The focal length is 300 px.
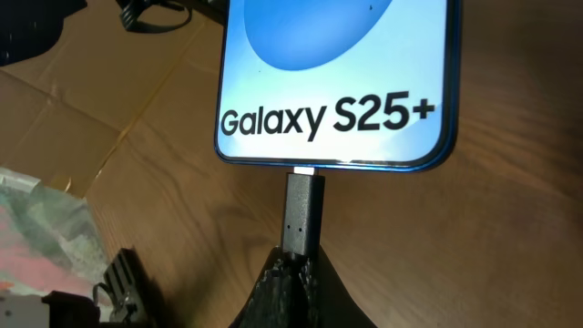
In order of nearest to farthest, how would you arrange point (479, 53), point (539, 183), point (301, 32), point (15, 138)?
point (301, 32) → point (539, 183) → point (479, 53) → point (15, 138)

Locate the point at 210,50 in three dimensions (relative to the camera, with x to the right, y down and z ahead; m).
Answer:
(-0.191, -0.276, 0.726)

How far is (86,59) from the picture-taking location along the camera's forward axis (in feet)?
2.26

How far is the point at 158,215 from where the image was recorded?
21.76 inches

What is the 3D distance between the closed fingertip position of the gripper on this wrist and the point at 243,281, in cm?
31.8

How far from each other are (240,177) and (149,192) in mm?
250

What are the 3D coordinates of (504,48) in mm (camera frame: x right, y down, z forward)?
(237, -125, 322)

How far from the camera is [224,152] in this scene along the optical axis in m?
0.11

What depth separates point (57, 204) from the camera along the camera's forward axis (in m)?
0.80

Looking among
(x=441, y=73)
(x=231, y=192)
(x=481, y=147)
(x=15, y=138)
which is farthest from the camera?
(x=15, y=138)

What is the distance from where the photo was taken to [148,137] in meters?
0.72

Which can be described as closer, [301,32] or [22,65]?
[301,32]

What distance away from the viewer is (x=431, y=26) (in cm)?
7.2

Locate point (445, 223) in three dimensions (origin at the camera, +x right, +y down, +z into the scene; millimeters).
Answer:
(150, 58, 280)

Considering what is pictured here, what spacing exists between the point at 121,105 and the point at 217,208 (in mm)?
505

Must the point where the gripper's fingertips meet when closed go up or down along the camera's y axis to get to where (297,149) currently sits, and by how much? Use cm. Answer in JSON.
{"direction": "up", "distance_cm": 3.9}

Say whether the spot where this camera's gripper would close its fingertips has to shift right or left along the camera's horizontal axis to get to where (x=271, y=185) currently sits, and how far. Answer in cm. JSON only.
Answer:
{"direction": "left", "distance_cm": 2.5}

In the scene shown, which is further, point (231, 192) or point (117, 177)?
point (117, 177)

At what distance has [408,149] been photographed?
73mm

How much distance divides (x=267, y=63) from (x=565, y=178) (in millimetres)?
284

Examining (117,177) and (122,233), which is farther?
(117,177)

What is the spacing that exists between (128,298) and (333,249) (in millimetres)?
357

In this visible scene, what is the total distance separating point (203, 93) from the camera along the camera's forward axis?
2.141 ft

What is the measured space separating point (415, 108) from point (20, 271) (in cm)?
113.6

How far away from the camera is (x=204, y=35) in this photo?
788 mm

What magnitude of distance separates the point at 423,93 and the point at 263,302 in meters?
0.06

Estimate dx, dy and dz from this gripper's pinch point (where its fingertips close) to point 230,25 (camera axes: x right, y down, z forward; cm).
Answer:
(-2.1, -8.5, 1.3)
